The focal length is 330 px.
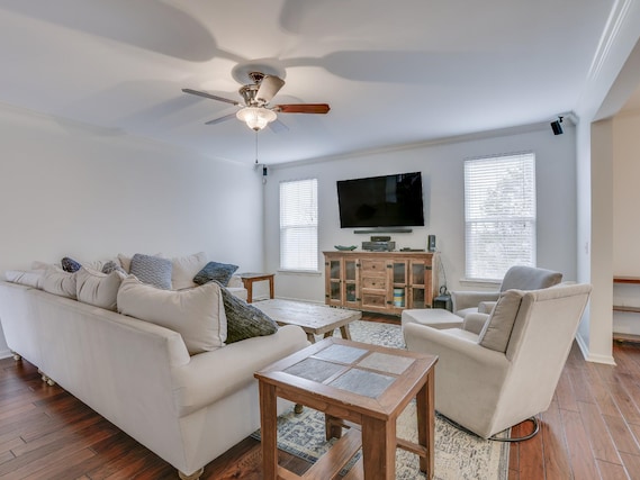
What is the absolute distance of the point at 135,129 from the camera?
4037 millimetres

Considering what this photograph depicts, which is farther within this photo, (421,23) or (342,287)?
(342,287)

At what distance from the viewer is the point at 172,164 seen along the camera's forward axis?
477 centimetres

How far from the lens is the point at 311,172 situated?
5767mm

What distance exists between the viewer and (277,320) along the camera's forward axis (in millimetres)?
2920

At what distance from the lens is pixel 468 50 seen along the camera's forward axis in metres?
2.40

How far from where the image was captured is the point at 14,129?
333cm

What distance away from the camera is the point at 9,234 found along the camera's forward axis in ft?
10.8

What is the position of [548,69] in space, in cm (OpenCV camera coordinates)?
(184, -138, 270)

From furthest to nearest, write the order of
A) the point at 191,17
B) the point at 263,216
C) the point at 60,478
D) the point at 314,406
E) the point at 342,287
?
1. the point at 263,216
2. the point at 342,287
3. the point at 191,17
4. the point at 60,478
5. the point at 314,406

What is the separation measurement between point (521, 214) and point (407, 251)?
1.45 metres

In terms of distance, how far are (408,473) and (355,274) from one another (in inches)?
129

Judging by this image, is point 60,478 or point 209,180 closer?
point 60,478

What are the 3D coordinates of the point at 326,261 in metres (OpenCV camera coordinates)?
(0.10, 0.32, 5.05)

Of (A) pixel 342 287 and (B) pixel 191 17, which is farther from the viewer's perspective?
(A) pixel 342 287

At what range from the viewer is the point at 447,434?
195 cm

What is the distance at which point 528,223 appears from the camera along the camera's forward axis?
413 centimetres

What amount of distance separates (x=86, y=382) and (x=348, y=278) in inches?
134

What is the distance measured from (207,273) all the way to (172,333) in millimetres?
3244

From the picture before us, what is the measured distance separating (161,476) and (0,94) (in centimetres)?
359

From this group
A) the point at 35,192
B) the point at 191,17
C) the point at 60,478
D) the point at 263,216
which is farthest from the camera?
the point at 263,216

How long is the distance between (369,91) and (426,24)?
973 millimetres

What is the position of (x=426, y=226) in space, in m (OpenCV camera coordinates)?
(1.52, -0.19, 4.75)
